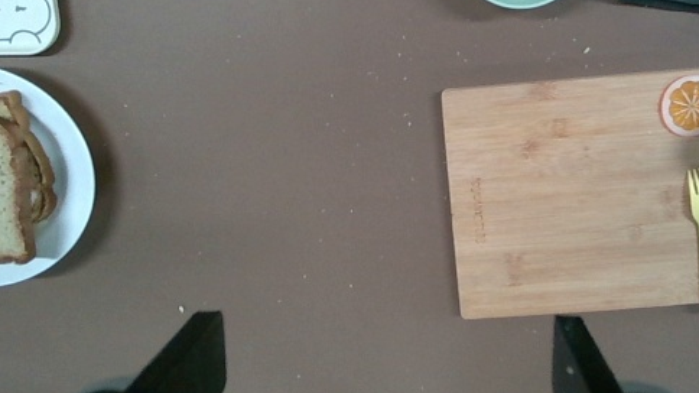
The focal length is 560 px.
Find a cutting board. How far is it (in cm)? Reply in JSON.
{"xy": [569, 208], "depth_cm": 54.8}
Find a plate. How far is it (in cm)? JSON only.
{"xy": [54, 126], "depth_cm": 55.0}
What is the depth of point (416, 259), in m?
0.581
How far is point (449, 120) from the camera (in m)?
0.537
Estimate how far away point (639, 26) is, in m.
0.527
